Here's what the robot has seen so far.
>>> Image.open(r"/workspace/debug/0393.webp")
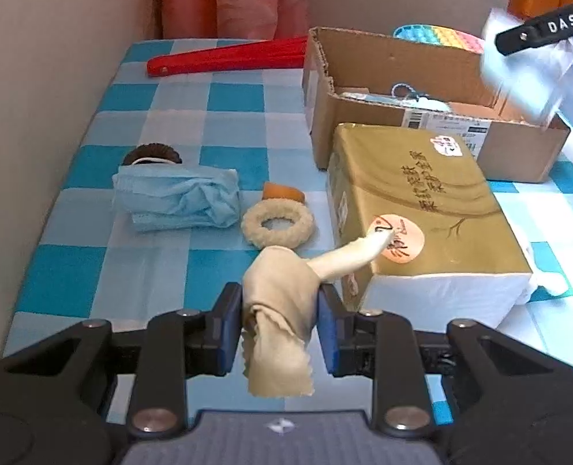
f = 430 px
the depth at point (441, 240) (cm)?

about 21.5 cm

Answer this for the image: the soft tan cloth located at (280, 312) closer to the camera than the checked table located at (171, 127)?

yes

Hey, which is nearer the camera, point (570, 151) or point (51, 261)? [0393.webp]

point (51, 261)

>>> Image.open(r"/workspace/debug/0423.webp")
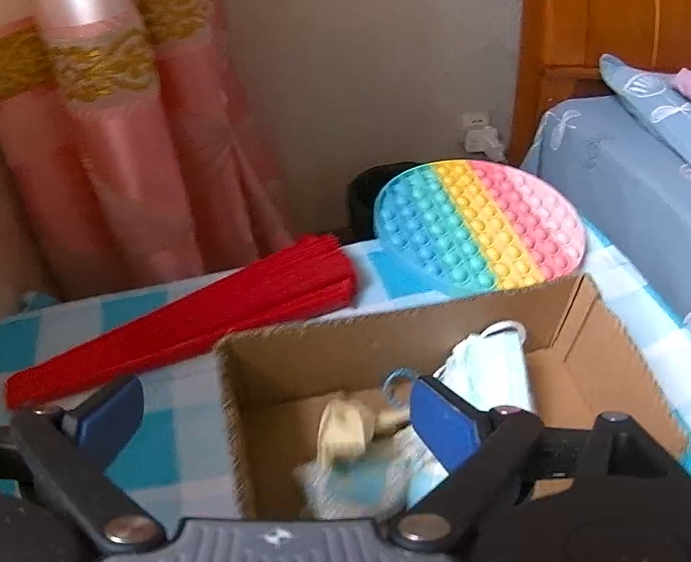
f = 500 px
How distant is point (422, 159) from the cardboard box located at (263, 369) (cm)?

about 104.6 cm

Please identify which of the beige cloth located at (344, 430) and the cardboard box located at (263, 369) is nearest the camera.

the beige cloth

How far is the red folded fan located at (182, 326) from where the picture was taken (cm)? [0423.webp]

about 34.3 cm

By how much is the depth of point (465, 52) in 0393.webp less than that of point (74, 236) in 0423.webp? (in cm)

8.8 cm

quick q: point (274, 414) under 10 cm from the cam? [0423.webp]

no

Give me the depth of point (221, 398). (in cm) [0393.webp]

about 21.0 cm

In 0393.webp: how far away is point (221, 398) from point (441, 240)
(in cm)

about 14.0 cm

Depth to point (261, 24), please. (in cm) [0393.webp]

about 56.9 cm

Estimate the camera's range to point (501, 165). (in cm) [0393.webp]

about 34.2 cm

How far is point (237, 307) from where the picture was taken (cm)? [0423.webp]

about 35.4 cm

